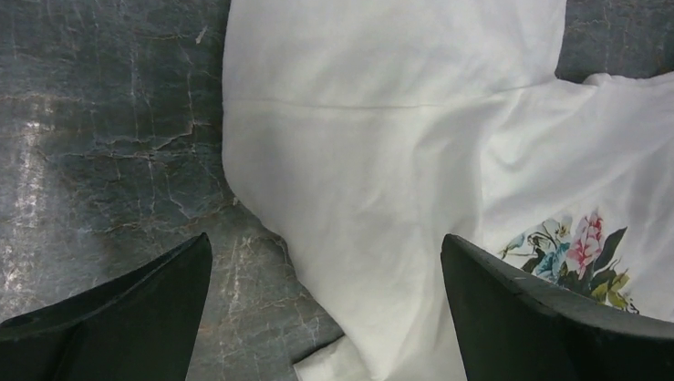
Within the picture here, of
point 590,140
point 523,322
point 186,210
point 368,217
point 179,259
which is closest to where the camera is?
point 523,322

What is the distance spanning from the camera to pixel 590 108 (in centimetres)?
29.2

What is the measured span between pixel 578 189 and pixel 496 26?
150 mm

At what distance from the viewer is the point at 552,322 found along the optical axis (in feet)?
0.249

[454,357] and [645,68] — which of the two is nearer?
[454,357]

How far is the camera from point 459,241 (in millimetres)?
137

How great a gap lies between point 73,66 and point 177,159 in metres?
0.049

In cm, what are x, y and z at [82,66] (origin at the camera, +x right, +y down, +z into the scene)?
(-9.5, -4.6, 14.5)

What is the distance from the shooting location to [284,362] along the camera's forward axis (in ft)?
0.685

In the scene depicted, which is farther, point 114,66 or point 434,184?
point 434,184

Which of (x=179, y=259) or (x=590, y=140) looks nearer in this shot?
(x=179, y=259)

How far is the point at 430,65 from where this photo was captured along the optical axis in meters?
0.215

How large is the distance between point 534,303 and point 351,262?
0.422 feet

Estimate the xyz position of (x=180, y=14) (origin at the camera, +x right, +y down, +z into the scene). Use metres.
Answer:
(-0.063, -0.071, 0.157)

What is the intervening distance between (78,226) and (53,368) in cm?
10.8

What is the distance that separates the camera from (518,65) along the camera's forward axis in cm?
24.8

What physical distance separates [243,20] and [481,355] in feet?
0.498

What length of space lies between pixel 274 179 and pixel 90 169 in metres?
0.075

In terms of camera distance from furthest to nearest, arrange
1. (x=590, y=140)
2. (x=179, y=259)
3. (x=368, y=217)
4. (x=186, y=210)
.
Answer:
(x=590, y=140), (x=368, y=217), (x=186, y=210), (x=179, y=259)

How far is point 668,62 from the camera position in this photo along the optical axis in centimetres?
33.6

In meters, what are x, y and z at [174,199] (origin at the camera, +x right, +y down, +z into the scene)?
(-0.070, 0.004, 0.168)

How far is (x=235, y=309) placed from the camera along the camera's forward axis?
0.623 ft

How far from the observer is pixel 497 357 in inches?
3.94
